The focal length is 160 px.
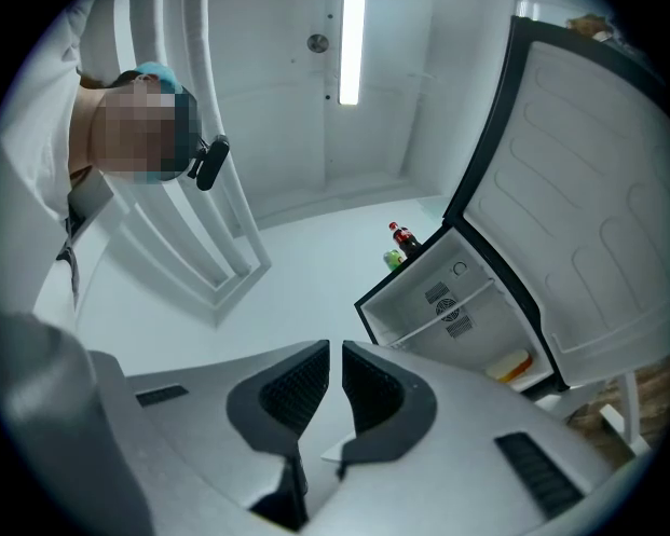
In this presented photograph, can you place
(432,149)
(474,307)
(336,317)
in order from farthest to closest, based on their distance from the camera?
(432,149) → (336,317) → (474,307)

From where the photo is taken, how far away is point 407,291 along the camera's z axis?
0.610 m

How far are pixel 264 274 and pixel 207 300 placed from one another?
51.0cm

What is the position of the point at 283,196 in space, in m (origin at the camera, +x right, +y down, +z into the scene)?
(-0.737, -1.007, 2.144)

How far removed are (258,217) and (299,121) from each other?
4.119 feet

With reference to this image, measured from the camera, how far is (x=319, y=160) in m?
1.912

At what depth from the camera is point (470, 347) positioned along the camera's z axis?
419 mm

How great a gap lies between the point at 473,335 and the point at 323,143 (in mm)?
2327

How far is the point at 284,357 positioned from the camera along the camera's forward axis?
0.081m

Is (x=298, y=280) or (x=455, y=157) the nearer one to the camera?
(x=298, y=280)

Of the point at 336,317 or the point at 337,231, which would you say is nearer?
the point at 336,317

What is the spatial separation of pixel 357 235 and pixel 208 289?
1.419 m

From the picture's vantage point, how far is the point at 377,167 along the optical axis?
2315mm

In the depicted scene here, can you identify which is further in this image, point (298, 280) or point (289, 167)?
point (289, 167)

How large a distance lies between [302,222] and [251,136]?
3.837 ft

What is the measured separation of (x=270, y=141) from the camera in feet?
5.007

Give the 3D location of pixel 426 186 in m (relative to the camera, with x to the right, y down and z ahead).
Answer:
(1.500, -1.347, 2.281)

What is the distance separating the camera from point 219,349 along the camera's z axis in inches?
37.84

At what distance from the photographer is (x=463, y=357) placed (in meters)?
0.431

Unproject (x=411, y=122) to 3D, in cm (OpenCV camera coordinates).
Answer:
(112.7, -216.8, 178.3)

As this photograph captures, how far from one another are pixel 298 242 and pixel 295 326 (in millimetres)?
808

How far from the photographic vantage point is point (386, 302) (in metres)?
0.606

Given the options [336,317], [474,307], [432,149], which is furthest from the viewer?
[432,149]
